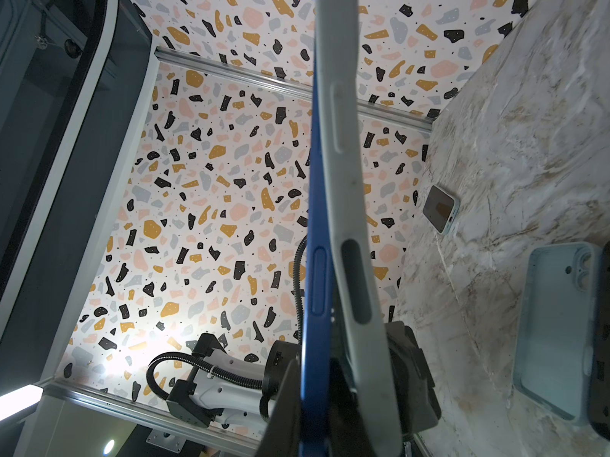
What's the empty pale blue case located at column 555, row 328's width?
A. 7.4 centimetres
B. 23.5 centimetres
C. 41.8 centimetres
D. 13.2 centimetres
A
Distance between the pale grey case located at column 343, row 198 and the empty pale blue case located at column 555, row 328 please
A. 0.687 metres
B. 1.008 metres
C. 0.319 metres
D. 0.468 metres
C
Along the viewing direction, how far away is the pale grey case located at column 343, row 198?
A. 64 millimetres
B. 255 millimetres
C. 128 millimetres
A
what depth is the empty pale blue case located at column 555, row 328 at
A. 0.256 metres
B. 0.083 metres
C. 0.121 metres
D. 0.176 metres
A
